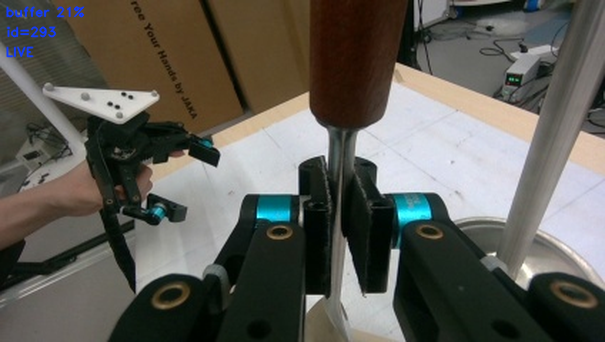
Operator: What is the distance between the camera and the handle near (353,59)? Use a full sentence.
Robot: The camera sees the handle near (353,59) at a depth of 0.07 metres.
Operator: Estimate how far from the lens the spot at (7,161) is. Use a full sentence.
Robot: The z-distance from the camera to the spot at (7,161) is 2.22 metres.
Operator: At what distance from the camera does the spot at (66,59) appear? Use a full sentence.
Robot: The z-distance from the camera to the spot at (66,59) is 2.14 metres.
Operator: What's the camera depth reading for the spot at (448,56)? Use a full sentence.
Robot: The z-distance from the camera to the spot at (448,56) is 2.05 metres.
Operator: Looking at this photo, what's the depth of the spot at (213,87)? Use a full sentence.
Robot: Along the camera's viewing axis, the spot at (213,87) is 1.89 metres out.
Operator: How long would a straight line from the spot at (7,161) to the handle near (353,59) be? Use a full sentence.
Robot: Between the spot at (7,161) and the handle near (353,59), the distance is 3.03 metres.
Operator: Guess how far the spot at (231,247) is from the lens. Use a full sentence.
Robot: Seen from the camera, the spot at (231,247) lies at a depth of 0.07 metres.
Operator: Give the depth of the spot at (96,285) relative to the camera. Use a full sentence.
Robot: The depth of the spot at (96,285) is 1.26 metres.
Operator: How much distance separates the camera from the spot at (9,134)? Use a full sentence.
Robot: Measured from the camera, the spot at (9,134) is 2.14 metres away.
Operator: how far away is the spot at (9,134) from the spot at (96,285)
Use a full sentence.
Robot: The spot at (9,134) lies at a distance from the spot at (96,285) of about 1.66 metres.
